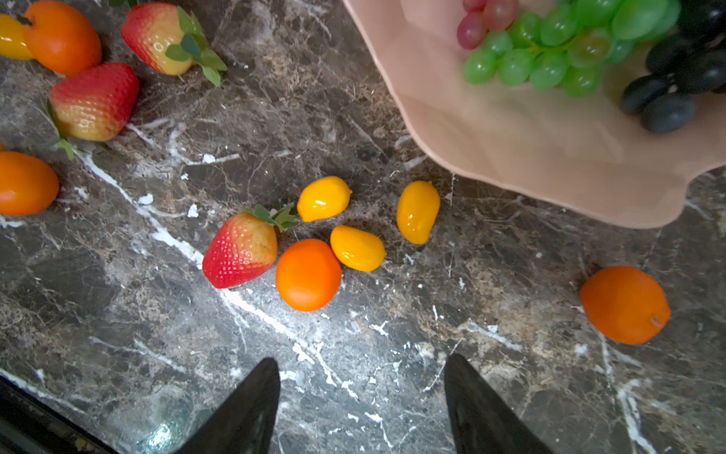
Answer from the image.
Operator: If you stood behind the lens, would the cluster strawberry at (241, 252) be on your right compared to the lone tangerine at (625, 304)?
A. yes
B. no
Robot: B
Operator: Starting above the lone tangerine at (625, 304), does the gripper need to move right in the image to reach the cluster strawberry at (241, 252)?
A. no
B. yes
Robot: A
